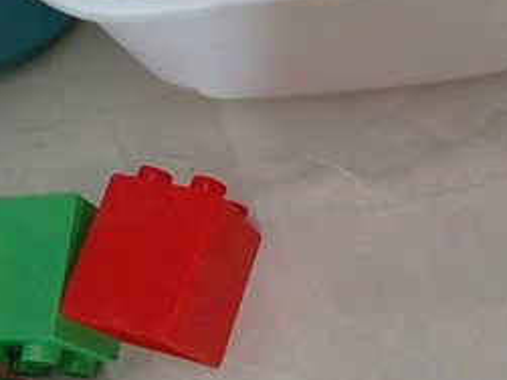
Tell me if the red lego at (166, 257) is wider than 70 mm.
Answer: No.
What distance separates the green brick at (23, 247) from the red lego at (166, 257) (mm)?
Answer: Roughly 41 mm.
